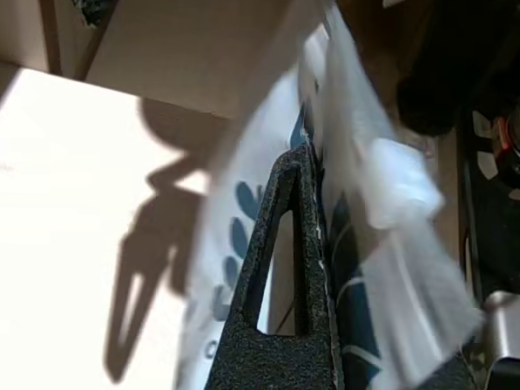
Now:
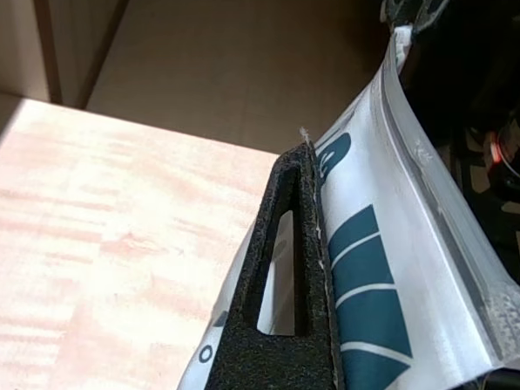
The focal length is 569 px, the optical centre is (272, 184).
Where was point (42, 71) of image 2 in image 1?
[41, 40]
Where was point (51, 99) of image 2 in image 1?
[50, 69]
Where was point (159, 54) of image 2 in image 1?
[158, 35]
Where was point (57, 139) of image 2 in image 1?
[56, 111]
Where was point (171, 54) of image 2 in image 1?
[169, 35]
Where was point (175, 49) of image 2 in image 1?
[174, 30]
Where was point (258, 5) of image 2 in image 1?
out of view
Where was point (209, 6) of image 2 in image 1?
out of view
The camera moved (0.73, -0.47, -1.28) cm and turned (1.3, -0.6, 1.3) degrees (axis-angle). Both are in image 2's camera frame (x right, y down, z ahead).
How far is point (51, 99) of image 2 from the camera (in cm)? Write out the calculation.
Same point in image 1: (50, 69)
Lens distortion: small
Corrected for the turn = (50, 69) rotated by (-1.3, 0.6, -1.3) degrees = (55, 88)
Parallax in y = 88 - 99 = -11 px
Pixels from centre = 88 - 184 = -96 px
Depth = (focal length * move down - pixels from centre * move ahead) / parallax = (569 * (-0.47) - (-96) * (-1.28)) / (-11) = (-267.43 - 122.88) / (-11) = -390.31 / (-11) = 35.5 cm
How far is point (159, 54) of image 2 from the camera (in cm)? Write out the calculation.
Same point in image 1: (158, 35)
Lens distortion: small
Corrected for the turn = (158, 35) rotated by (-1.3, 0.6, -1.3) degrees = (162, 52)
Parallax in x = 162 - 159 = 3 px, too small to triangulate
Estimated depth ~ 148.9 cm
